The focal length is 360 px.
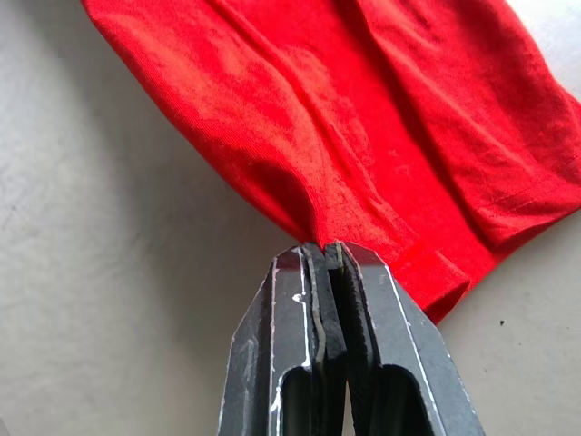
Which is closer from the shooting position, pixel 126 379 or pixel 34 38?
pixel 126 379

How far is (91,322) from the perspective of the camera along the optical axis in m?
0.138

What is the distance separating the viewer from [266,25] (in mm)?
159

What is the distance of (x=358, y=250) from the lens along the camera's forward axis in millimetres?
86

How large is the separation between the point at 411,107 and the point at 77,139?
0.150 metres

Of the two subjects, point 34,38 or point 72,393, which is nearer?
point 72,393

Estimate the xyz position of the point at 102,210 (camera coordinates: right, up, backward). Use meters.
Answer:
(-0.080, 0.003, -0.150)

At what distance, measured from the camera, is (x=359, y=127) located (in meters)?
0.152

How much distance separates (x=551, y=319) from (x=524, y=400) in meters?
0.033

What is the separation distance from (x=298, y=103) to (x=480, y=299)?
0.106 meters

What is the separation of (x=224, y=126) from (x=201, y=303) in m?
0.069

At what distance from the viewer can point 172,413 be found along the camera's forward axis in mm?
131

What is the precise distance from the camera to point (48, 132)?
16.0 centimetres

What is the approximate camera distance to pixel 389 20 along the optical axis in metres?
0.161

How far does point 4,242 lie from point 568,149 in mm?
242

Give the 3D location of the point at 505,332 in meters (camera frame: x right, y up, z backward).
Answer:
(0.084, -0.045, -0.137)

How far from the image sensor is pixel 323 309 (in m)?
0.068

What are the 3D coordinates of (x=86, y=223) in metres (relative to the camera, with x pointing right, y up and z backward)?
(-0.086, -0.003, -0.149)

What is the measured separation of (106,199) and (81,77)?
6.5 centimetres

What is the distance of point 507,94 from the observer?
0.160 metres
